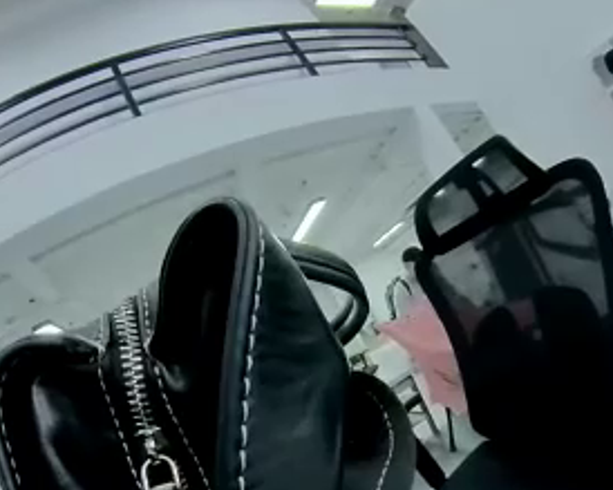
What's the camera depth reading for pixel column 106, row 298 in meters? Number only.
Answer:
3.27
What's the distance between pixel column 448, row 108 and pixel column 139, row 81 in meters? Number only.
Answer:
2.58
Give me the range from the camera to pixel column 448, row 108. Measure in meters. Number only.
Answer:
3.16
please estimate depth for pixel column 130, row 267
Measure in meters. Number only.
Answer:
3.13
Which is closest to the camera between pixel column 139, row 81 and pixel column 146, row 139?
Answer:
pixel column 146, row 139
